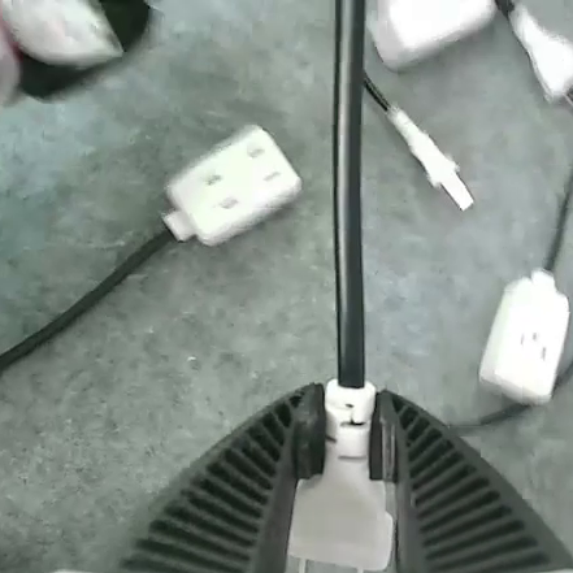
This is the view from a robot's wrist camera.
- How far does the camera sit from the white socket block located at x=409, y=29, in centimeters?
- Its depth is about 26.4 cm.
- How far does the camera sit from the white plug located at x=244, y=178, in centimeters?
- Its depth is about 25.5 cm.
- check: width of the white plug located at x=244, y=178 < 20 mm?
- no
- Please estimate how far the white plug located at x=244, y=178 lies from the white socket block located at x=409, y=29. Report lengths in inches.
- I'd say 3.9 in.
